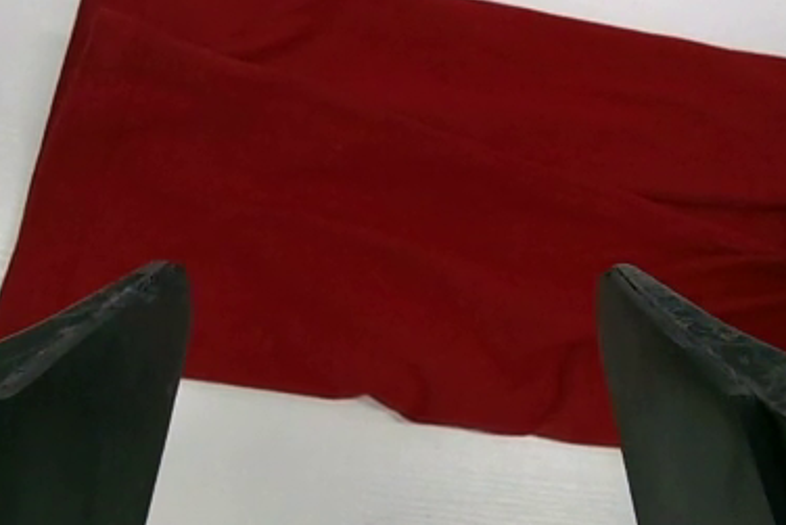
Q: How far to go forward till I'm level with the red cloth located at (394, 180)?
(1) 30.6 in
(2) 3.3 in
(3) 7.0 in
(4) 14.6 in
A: (3)
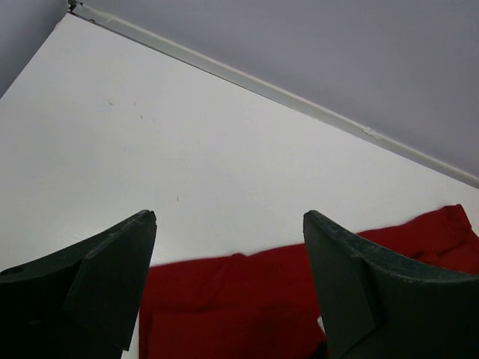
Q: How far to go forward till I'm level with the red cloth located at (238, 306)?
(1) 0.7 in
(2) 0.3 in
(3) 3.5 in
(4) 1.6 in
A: (4)
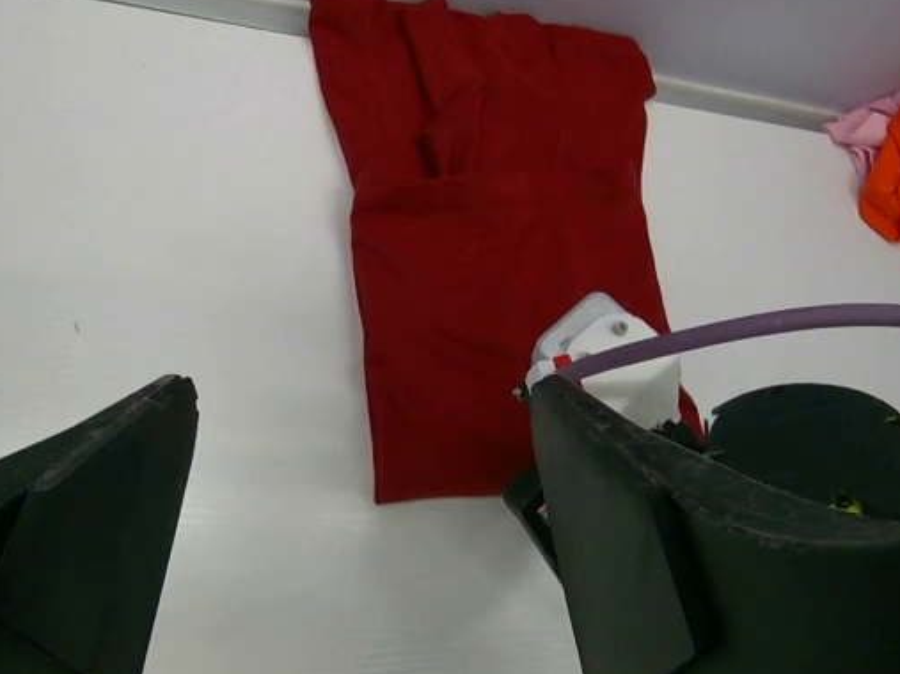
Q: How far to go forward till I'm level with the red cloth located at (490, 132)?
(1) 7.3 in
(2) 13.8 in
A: (2)
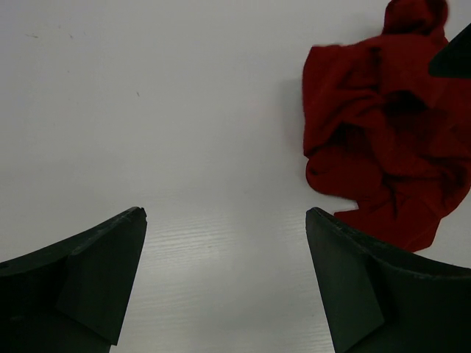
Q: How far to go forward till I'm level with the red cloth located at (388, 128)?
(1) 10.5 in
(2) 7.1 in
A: (2)
